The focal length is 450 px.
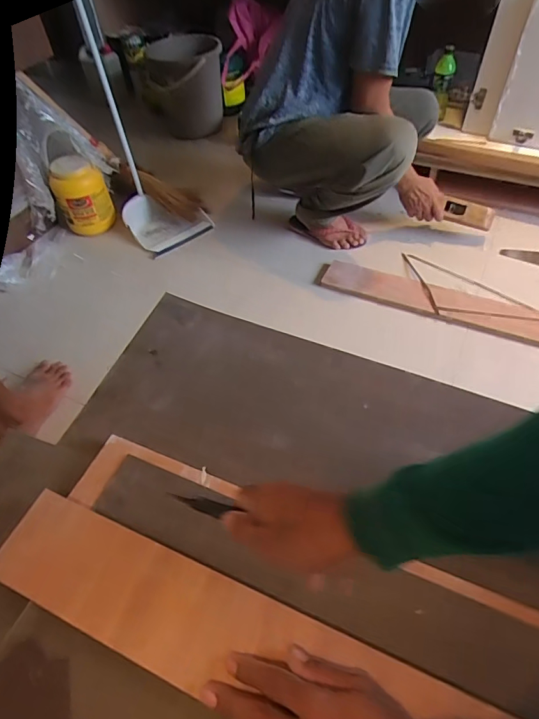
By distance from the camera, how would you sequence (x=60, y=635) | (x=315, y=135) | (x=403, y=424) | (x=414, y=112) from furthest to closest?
(x=414, y=112) > (x=315, y=135) > (x=403, y=424) > (x=60, y=635)

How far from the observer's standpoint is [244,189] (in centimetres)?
171.7

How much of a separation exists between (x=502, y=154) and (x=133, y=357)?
1.370m

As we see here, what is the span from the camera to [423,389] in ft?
1.969

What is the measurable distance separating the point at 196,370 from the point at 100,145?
1.042 m

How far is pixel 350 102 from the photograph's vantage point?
113.2 centimetres

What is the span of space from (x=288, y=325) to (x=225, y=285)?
22.8 centimetres

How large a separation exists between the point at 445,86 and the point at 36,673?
5.980 feet

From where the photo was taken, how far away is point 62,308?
134.1 cm

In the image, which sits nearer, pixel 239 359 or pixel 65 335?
pixel 239 359

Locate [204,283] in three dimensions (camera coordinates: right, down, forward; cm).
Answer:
(-19.3, -22.7, 133.3)

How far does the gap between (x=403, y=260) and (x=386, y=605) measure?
104.4 centimetres

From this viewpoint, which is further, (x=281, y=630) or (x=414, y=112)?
(x=414, y=112)

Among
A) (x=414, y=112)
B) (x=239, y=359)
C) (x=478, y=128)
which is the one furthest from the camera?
(x=478, y=128)

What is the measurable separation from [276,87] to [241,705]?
1.170 metres

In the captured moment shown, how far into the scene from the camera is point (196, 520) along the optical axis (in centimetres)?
51.1

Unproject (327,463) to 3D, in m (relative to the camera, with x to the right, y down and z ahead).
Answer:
(0.074, 0.132, 0.567)

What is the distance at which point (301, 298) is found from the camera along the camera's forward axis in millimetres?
1254

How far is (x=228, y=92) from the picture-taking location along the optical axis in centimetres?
187.0

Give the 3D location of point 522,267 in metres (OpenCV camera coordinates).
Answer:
(0.708, -0.259, 1.254)

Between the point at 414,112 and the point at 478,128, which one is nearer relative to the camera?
the point at 414,112

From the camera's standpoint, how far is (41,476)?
0.578 metres

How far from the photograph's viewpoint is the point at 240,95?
188.3 cm
